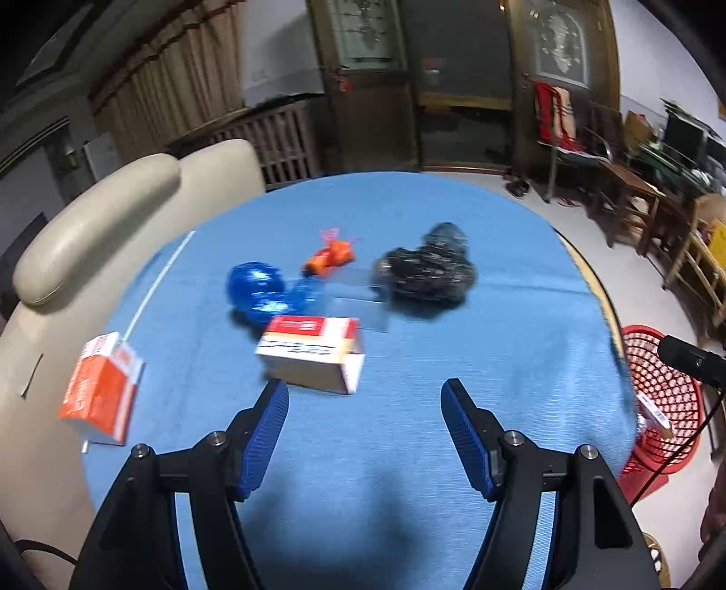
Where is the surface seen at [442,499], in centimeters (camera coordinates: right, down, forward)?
(5.9, 13.8, 16.5)

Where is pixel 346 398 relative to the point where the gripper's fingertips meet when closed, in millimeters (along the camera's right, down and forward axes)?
(-13, 42, 109)

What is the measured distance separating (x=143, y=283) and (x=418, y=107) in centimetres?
245.3

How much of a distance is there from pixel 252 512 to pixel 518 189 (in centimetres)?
237.9

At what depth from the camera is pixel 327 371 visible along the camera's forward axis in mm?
223

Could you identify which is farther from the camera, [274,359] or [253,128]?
[253,128]

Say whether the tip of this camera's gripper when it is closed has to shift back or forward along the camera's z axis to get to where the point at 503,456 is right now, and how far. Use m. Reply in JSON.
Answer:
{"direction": "back", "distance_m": 0.063}

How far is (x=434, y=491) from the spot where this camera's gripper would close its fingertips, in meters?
0.12

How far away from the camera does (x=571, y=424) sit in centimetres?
17.9

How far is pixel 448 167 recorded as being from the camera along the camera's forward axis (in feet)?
7.50

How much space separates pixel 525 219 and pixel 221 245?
1.909ft

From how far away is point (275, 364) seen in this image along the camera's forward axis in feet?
0.78

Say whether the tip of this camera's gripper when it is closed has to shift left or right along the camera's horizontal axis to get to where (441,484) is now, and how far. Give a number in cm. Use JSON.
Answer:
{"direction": "right", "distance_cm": 5.9}

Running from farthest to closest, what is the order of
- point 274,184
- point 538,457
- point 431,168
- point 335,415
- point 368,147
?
1. point 431,168
2. point 274,184
3. point 368,147
4. point 335,415
5. point 538,457

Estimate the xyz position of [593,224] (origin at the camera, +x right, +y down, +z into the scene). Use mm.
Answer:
(1708, -645, 1449)

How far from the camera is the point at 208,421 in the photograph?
0.773ft

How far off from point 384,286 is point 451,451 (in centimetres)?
20.7

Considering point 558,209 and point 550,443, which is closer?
point 550,443

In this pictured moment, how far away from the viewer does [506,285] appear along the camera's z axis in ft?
1.01

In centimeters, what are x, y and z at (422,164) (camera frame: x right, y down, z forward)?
(56.5, -139.0, 232.0)

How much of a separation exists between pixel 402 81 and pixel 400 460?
2.44 meters

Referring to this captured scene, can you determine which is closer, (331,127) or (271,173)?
(331,127)

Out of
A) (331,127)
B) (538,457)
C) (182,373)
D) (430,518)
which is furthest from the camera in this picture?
(331,127)

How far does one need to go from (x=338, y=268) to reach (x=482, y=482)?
33.5 centimetres

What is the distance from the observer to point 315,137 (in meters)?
1.76

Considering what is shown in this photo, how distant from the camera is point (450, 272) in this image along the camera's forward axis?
0.27 meters

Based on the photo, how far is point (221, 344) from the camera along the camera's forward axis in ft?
1.01
